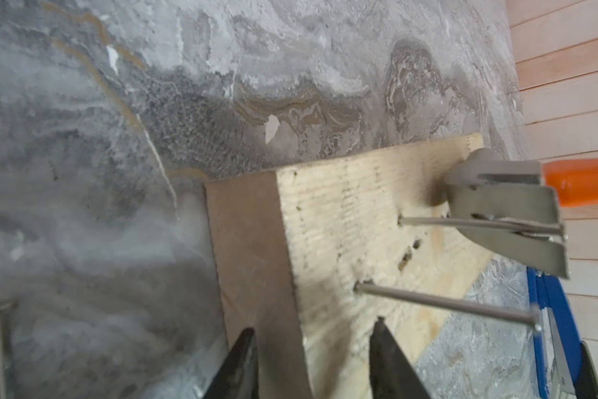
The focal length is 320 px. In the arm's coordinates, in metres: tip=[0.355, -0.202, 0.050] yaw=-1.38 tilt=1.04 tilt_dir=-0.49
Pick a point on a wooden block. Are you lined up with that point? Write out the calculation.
Wooden block: at (341, 209)
Going straight down, the gripper lands at: (314, 337)
Gap right in the picture ≈ 0.005 m
Gap up in the picture ≈ 0.035 m
Picture right, in the arm's axes = (cos(yaw), sin(yaw)) = (cos(-1.38), sin(-1.38)) = (0.190, -0.982)
Picture up, in the arm's axes = (-sin(yaw), cos(yaw)) = (0.982, 0.190)
Move = gap right × picture right + gap up × picture up = 0.005 × (0.190, -0.982) + 0.035 × (0.982, 0.190) = (0.035, 0.002) m
Target = tip + move = (0.355, -0.202) + (0.035, 0.002) = (0.390, -0.200) m
Length of the move = √(0.035² + 0.002²) = 0.035 m
Lined up (within 0.02 m)? 0.035 ≥ 0.02, so no
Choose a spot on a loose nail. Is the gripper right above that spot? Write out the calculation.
Loose nail: at (2, 358)
Going straight down, the gripper lands at: (314, 337)
Gap right in the picture ≈ -0.066 m
Gap up in the picture ≈ 0.003 m
Picture right, in the arm's axes = (cos(yaw), sin(yaw)) = (cos(-1.38), sin(-1.38)) = (0.190, -0.982)
Picture up, in the arm's axes = (-sin(yaw), cos(yaw)) = (0.982, 0.190)
Move = gap right × picture right + gap up × picture up = -0.066 × (0.190, -0.982) + 0.003 × (0.982, 0.190) = (-0.010, 0.065) m
Target = tip + move = (0.355, -0.202) + (-0.010, 0.065) = (0.345, -0.137) m
Length of the move = √((-0.010)² + 0.065²) = 0.066 m
Lined up (within 0.02 m)? 0.066 ≥ 0.02, so no
